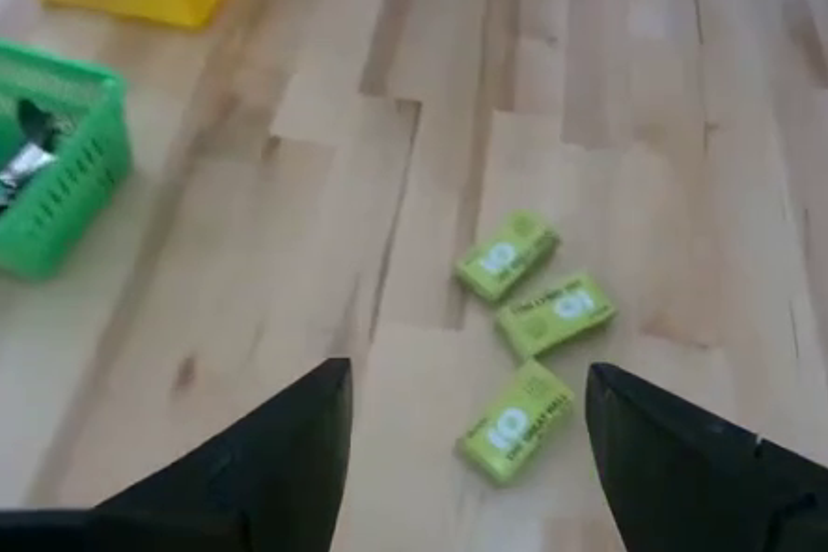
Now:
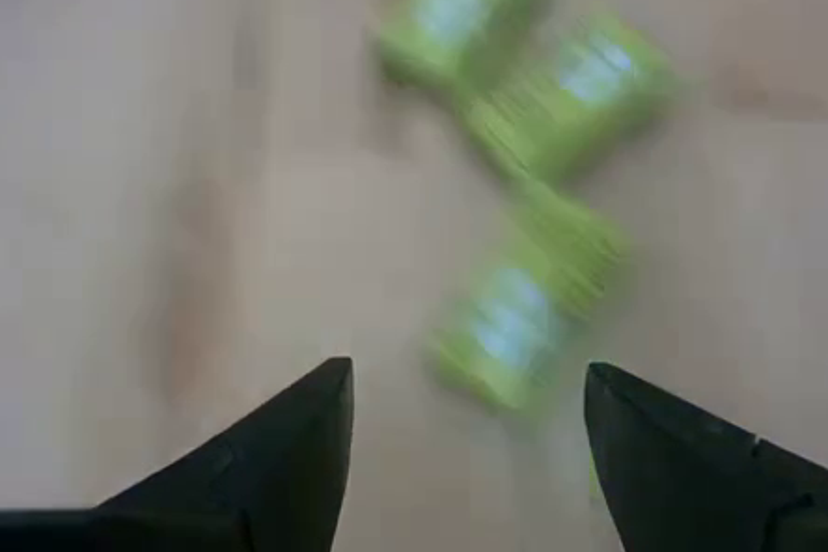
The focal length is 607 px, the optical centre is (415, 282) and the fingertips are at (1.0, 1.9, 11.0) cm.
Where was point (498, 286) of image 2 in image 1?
[501, 411]
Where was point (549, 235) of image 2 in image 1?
[533, 387]
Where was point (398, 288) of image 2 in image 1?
[446, 405]
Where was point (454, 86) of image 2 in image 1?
[493, 299]
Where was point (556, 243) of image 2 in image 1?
[537, 392]
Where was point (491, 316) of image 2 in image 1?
[497, 427]
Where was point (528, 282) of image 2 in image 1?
[519, 411]
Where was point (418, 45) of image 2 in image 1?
[477, 275]
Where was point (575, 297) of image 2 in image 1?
[546, 425]
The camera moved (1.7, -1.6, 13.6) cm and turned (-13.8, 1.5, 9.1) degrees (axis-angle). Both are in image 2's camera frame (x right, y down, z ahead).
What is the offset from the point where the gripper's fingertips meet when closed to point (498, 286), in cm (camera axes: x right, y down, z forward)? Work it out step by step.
Match in image 1: (501, 411)
Lens distortion: small, but the point shifts too little to triangulate reliably
Depth by eye ≈ 16.3 cm
Right of the camera = (x - centre x) · depth / focal length = (498 - 415) · 16.3 / 607 = 2.2 cm
Down from the camera = (y - centre y) · depth / focal length = (286 - 282) · 16.3 / 607 = 0.1 cm
Offset = (right, down, depth) - fingertips = (2.2, 0.1, 16.3) - (1.0, 1.9, 11.0) = (1.2, -1.8, 5.3) cm
Between the fingers? no
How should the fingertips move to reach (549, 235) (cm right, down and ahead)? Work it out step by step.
Match in image 1: (533, 387)
Lens distortion: small, but the point shifts too little to triangulate reliably
Depth by eye ≈ 16.2 cm
Right of the camera = (x - centre x) · depth / focal length = (549 - 415) · 16.2 / 607 = 3.6 cm
Down from the camera = (y - centre y) · depth / focal length = (235 - 282) · 16.2 / 607 = -1.3 cm
Offset = (right, down, depth) - fingertips = (3.6, -1.3, 16.2) - (1.0, 1.9, 11.0) = (2.6, -3.2, 5.2) cm
Between the fingers? no
